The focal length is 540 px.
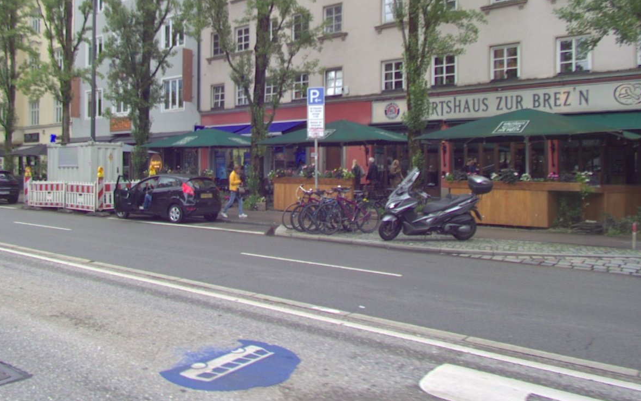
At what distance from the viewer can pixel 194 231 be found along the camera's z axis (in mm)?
14359

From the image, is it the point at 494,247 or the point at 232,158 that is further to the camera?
the point at 232,158

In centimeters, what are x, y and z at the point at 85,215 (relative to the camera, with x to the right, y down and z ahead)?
(-842, 56, 1862)

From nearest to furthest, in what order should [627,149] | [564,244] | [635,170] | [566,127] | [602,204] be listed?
[602,204]
[564,244]
[566,127]
[627,149]
[635,170]

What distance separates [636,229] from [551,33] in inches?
466

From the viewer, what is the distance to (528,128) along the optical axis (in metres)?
14.7

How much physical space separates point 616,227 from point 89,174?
1558 cm

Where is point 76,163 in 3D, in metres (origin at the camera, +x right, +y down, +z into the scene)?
(-8.97, -1.29, 18.88)

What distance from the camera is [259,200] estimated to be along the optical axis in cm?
1945

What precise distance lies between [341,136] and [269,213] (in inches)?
154

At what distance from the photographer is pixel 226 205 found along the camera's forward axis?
55.7 ft

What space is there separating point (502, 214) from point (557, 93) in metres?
7.88

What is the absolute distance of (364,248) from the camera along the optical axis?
11484 mm

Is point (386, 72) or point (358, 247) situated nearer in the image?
point (358, 247)

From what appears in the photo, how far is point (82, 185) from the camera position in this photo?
61.6 ft

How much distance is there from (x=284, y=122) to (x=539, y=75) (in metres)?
11.8

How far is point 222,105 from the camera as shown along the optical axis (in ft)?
105

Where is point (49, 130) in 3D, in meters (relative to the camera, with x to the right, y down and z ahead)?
(-21.34, -5.27, 40.02)

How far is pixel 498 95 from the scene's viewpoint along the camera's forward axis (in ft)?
70.8

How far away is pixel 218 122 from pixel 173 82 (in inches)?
184

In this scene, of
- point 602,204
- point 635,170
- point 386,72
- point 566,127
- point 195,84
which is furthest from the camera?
point 195,84

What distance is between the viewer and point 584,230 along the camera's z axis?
11.2 metres

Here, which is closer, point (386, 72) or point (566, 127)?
point (566, 127)
